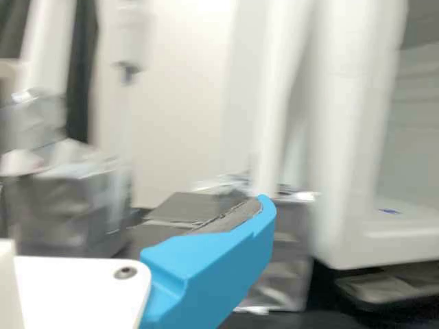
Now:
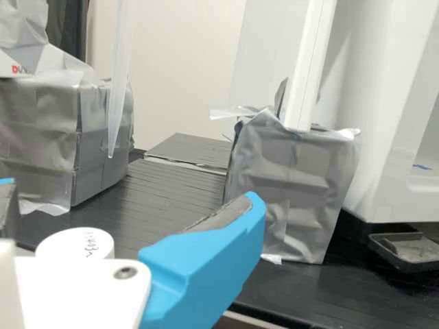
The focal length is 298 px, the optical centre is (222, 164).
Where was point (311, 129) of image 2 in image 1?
[279, 193]
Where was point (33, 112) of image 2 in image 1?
[51, 198]
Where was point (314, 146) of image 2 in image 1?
[281, 209]
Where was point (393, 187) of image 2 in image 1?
[353, 237]
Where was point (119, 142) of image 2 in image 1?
[122, 213]
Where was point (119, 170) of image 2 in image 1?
[120, 239]
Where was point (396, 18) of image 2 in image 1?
[332, 104]
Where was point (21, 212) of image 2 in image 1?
hidden
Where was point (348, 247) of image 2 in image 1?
[328, 293]
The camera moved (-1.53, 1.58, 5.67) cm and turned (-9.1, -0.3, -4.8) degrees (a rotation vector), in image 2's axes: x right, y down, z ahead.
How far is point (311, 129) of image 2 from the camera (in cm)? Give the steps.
Same point in image 1: (279, 193)
Lens distortion: small
Corrected for the turn = (279, 193) rotated by (9.1, 0.3, 4.8) degrees = (280, 150)
Shift in x = 280 - 311 = -31 px
Pixels from centre = 280 - 222 = 58 px
Depth = (focal length · move right - pixels from centre · move ahead) / shift = (298 · (-1.53) - 58 · 5.67) / (-31) = (-455.94 - 328.86) / (-31) = -784.8 / (-31) = 25.3 cm
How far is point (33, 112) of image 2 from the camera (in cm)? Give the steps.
Same point in image 1: (51, 198)
Lens distortion: small
Corrected for the turn = (51, 198) rotated by (9.1, 0.3, 4.8) degrees = (53, 136)
Shift in y = 136 - 112 = 24 px
Pixels from centre = 136 - 164 = -28 px
Depth = (focal length · move down - pixels from centre · move ahead) / shift = (298 · 1.58 - (-28) · 5.67) / 24 = (470.84 - (-158.76)) / 24 = 629.6 / 24 = 26.2 cm
